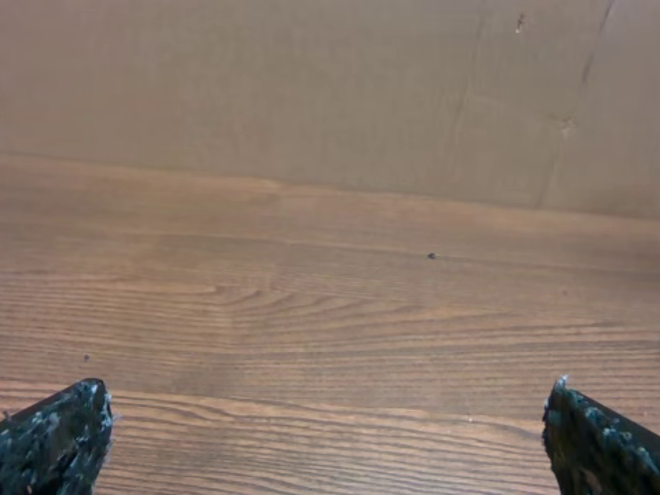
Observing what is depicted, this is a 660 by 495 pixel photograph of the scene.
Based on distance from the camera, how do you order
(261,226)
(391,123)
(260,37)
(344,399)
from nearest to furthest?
(344,399), (261,226), (260,37), (391,123)

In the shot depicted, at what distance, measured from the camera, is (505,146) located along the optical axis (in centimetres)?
59.5

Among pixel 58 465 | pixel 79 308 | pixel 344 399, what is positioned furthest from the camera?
pixel 79 308

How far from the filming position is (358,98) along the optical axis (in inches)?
22.41

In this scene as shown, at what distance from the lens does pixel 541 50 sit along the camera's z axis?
53.8 centimetres

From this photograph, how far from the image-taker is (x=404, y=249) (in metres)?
0.491

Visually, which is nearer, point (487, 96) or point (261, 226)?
point (261, 226)

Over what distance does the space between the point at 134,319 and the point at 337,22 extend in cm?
40.3

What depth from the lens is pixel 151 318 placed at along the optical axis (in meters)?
0.354

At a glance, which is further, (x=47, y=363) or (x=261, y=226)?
(x=261, y=226)

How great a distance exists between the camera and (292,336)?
13.88 inches

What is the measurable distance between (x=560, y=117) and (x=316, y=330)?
445 millimetres

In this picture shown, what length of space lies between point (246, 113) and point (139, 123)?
14.3cm

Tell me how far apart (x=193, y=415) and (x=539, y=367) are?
0.261 metres

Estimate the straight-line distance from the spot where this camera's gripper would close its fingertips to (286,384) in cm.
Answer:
22.6

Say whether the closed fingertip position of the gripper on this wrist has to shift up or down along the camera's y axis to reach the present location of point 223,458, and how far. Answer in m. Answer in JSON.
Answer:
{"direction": "down", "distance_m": 0.089}

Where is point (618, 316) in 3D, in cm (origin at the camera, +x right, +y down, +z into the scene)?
(27.4, 6.6, 41.9)

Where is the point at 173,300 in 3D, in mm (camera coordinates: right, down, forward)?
(-131, 45, 377)

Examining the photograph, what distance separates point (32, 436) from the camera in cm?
7.0

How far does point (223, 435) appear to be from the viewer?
272 mm

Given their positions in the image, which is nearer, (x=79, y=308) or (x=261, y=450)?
(x=261, y=450)

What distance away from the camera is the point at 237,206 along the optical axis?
537mm

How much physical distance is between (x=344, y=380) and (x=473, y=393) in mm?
94

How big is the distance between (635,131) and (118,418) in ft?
2.193

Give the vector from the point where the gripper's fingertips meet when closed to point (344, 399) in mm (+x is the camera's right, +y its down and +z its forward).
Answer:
(10, 70, 210)

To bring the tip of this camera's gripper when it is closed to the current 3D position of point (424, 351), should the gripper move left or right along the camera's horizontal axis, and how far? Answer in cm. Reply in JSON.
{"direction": "right", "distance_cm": 7.4}

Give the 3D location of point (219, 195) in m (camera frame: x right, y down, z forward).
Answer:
(-0.138, -0.064, 0.559)
